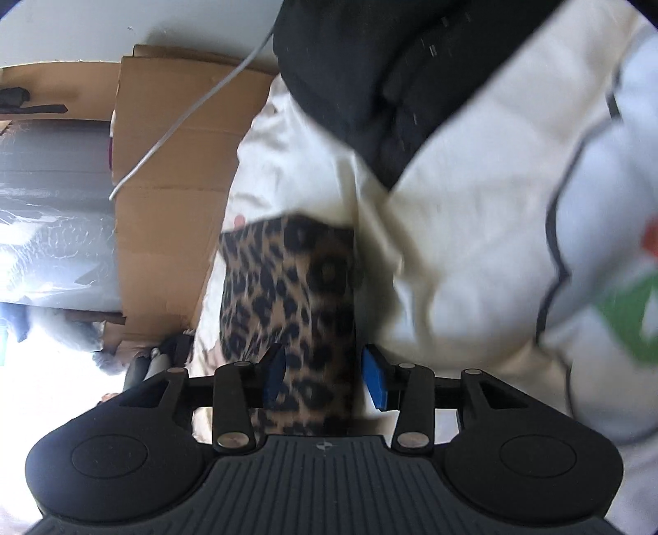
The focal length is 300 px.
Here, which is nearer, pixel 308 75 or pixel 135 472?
pixel 135 472

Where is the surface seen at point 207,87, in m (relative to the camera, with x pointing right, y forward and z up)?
(-0.155, 0.315, 0.241)

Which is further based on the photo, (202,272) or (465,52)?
(202,272)

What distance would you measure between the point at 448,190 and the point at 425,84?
0.155 ft

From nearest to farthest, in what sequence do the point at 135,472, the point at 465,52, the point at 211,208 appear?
the point at 135,472
the point at 465,52
the point at 211,208

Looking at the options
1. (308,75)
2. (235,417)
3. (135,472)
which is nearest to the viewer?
(135,472)

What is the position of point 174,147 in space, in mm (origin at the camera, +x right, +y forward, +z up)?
(-226, 380, 189)

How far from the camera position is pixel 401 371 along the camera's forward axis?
9.5cm

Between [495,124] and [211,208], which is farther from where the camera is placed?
[211,208]

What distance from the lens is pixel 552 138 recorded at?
77 mm

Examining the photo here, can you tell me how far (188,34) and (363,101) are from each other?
0.973 ft

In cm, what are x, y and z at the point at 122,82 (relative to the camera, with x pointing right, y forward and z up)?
(-25.7, 25.9, 24.2)

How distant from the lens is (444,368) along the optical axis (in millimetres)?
120

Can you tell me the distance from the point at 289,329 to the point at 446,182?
10.3 cm

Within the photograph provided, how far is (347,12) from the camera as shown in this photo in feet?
0.429

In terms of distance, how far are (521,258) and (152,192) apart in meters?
0.523

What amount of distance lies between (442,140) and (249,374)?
120 millimetres

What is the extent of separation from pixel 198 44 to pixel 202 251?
1.410ft

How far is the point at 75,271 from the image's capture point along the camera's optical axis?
0.580 meters

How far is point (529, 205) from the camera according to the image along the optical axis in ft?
0.286

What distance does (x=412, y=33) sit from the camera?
0.328ft

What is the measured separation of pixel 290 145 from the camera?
0.251 metres

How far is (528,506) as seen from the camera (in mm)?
33
